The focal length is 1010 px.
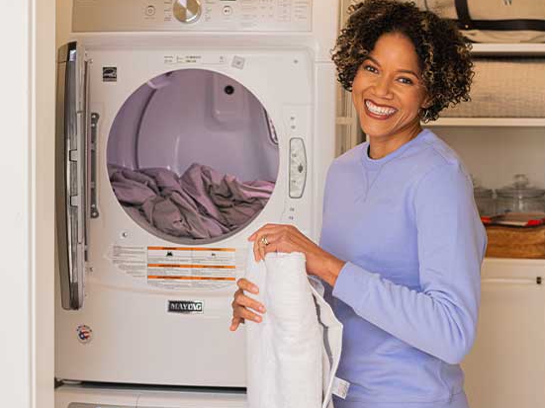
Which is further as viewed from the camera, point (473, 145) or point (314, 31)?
point (473, 145)

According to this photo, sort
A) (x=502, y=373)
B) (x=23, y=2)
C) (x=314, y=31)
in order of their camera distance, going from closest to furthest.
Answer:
1. (x=23, y=2)
2. (x=314, y=31)
3. (x=502, y=373)

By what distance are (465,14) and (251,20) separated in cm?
93

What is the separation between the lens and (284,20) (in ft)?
7.66

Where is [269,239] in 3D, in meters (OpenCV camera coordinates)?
(-0.01, 0.06, 1.79)

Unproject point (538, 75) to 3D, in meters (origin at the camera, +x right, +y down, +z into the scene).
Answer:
(0.79, -0.38, 3.00)

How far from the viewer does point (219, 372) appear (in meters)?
2.42

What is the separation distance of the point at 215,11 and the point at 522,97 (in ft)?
3.63

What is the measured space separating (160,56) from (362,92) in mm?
729

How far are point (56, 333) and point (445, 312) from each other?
3.79ft

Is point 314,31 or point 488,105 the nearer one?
point 314,31

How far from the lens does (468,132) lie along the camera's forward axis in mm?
3400

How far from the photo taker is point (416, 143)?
5.91 feet

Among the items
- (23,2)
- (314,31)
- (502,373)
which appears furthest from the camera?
(502,373)

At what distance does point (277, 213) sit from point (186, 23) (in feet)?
1.62

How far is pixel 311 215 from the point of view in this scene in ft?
7.73

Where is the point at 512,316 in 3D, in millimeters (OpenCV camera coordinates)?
(699, 328, 2930)

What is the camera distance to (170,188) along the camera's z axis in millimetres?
2531

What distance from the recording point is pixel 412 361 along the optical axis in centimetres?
175

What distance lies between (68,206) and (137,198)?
19cm

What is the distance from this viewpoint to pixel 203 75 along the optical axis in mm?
2505

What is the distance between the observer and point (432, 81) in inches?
71.0

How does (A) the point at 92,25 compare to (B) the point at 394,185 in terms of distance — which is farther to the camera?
(A) the point at 92,25
